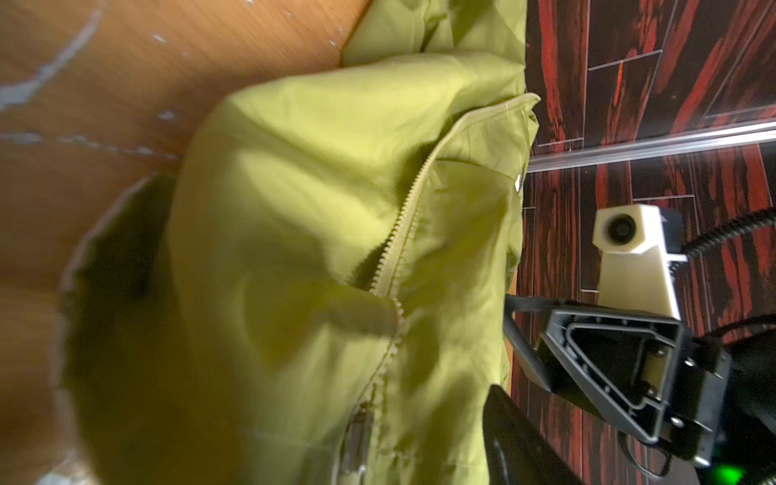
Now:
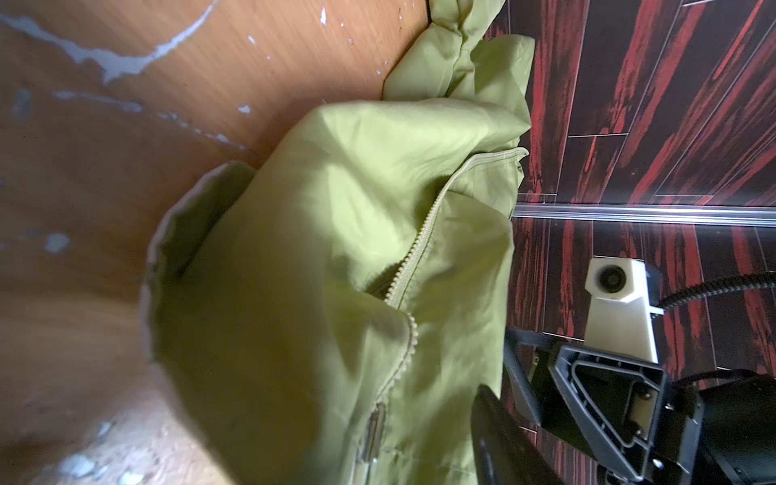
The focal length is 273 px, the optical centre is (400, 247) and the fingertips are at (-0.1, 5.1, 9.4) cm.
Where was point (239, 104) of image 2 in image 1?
[157, 111]
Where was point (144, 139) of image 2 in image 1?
[50, 168]
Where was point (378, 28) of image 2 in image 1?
out of view
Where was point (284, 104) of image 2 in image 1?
[214, 101]
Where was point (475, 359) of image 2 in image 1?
[476, 341]
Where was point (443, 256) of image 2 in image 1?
[433, 234]
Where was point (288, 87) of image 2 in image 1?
[217, 82]
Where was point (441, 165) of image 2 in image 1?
[419, 131]
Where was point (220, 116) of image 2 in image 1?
[137, 128]
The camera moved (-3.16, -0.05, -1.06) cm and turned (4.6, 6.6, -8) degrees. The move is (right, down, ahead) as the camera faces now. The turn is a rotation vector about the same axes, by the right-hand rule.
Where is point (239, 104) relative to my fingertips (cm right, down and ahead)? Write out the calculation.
Match in image 1: (157, 111)
Lens distortion: small
With the camera's turn undone = (157, 111) rotated by (-4.6, -6.6, 8) degrees = (129, 87)
Parallax in x = 129 - 239 = -110 px
Pixels from centre = 129 - 400 = -271 px
Depth = (focal length * move right - pixels from centre * move ahead) / parallax = (273 * (-3.16) - (-271) * (-1.06)) / (-110) = (-862.68 - 287.26) / (-110) = -1149.94 / (-110) = 10.5 cm
Right of the camera ≈ -6.3 cm
Down from the camera ≈ -5.2 cm
Offset = (right, down, depth) - fingertips = (-6.3, -5.2, 10.5) - (-0.1, 5.1, 9.4) = (-6.2, -10.3, 1.1) cm
Between the fingers? no
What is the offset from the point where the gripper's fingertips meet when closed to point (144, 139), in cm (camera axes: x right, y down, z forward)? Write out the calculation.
Match in image 1: (50, 168)
Lens distortion: small
With the camera's turn undone = (50, 168) rotated by (-4.6, -6.6, 8) degrees = (-18, 123)
Parallax in x = -18 - 144 = -162 px
Pixels from centre = -18 - 400 = -418 px
Depth = (focal length * move right - pixels from centre * move ahead) / parallax = (273 * (-3.16) - (-418) * (-1.06)) / (-162) = (-862.68 - 443.08) / (-162) = -1305.76 / (-162) = 8.1 cm
Right of the camera ≈ -7.6 cm
Down from the camera ≈ -3.0 cm
Offset = (right, down, depth) - fingertips = (-7.6, -3.0, 8.1) - (-0.1, 5.1, 9.4) = (-7.5, -8.1, -1.3) cm
Between the fingers? no
